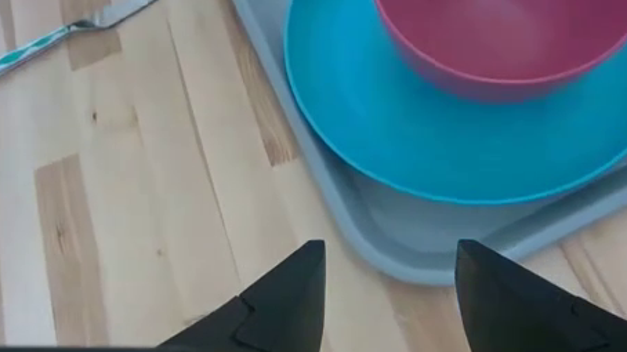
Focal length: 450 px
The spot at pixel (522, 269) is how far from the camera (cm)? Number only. 8.5
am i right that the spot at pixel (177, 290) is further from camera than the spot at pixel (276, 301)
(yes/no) Yes
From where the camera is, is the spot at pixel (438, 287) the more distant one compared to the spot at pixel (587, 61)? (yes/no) Yes
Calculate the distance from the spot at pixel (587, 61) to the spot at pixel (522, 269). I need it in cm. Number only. 20.8
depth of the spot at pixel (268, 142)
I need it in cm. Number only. 33.2
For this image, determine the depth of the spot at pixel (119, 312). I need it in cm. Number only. 31.8
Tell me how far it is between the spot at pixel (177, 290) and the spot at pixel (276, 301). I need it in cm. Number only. 26.3
